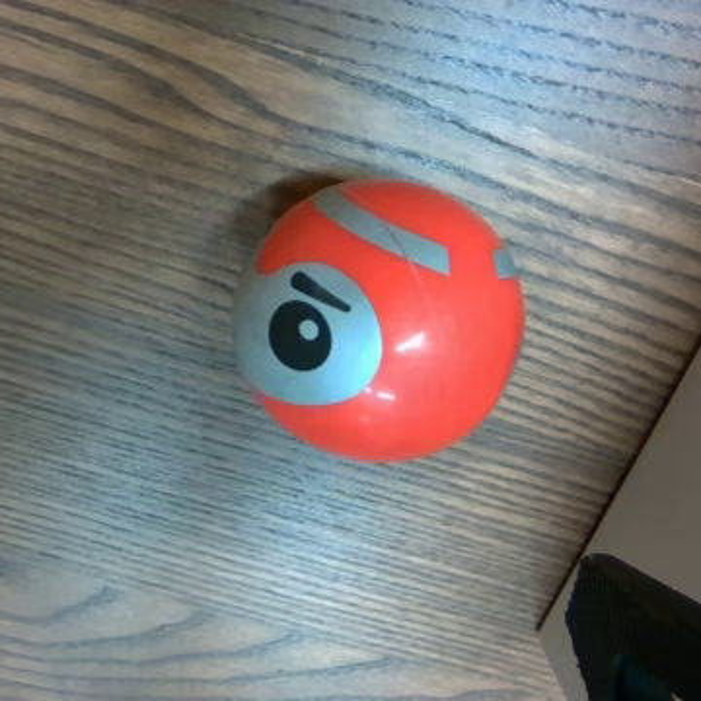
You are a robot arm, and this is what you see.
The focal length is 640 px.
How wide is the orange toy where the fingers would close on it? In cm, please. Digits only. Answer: 5.2
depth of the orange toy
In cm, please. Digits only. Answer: 10.7
